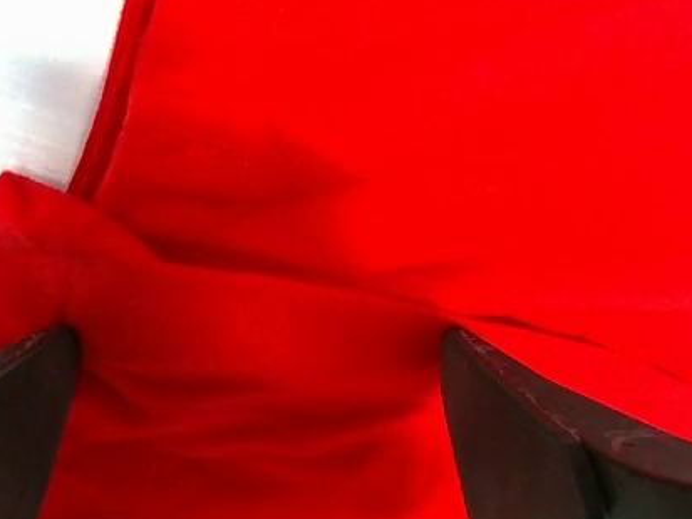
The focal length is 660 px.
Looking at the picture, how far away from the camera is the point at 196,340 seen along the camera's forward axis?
0.472 ft

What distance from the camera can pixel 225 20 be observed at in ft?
0.427

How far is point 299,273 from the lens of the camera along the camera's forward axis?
0.151 meters

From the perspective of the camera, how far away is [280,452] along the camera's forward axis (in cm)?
16.1

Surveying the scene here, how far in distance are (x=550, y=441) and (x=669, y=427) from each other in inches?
4.49

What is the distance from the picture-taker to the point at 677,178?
6.52 inches

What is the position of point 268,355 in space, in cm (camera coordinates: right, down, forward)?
(-1.8, 2.2, 14.9)

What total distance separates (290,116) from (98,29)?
0.042m

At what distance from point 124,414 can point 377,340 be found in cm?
6.2

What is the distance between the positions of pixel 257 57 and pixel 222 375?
70 mm

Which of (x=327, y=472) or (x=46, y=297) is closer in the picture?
(x=46, y=297)

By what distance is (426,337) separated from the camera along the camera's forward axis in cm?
15.9

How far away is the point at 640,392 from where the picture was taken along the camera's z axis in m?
0.182

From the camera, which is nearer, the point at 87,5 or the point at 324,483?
the point at 87,5

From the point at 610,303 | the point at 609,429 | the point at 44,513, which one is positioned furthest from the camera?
the point at 610,303

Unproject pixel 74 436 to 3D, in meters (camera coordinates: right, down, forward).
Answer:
(-0.064, 0.042, 0.148)

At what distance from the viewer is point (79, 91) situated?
0.427ft

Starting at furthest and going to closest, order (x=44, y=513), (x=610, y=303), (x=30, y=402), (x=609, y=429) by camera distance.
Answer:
(x=610, y=303)
(x=44, y=513)
(x=30, y=402)
(x=609, y=429)

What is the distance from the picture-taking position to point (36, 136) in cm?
13.1

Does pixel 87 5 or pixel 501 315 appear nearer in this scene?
pixel 87 5

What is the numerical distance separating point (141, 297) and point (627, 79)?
11.9 cm

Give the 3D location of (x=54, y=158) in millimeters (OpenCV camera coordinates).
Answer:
(-62, -21, 134)

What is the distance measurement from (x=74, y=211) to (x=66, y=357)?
33 millimetres
